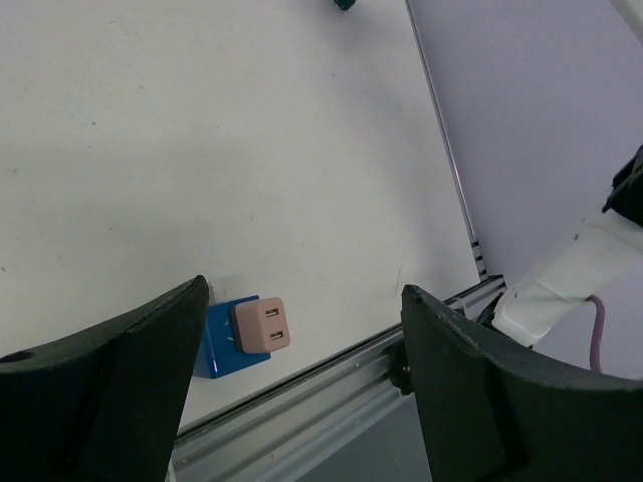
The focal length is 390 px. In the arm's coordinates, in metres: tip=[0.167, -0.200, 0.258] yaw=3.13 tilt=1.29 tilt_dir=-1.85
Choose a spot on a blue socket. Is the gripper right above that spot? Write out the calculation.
Blue socket: pixel (219, 347)
Spot straight below the gripper: (116, 328)
Gap right in the picture: about 0.066 m
Gap up in the picture: about -0.014 m
Picture right, in the arm's axes = (cos(yaw), sin(yaw)) = (cos(3.13), sin(3.13)) = (-1.000, 0.012)
Picture up, in the arm's axes = (-sin(yaw), cos(yaw)) = (-0.012, -1.000)
Move = gap right * picture right + gap up * picture up = 0.066 * (-1.000, 0.012) + (-0.014) * (-0.012, -1.000) = (-0.066, 0.015) m
Goal = tip + move = (0.167, -0.200) + (-0.066, 0.015) = (0.101, -0.185) m
Length of the move = sqrt((-0.066)^2 + 0.015^2) = 0.068 m
Lined up (within 0.02 m)? 0.068 >= 0.02, so no
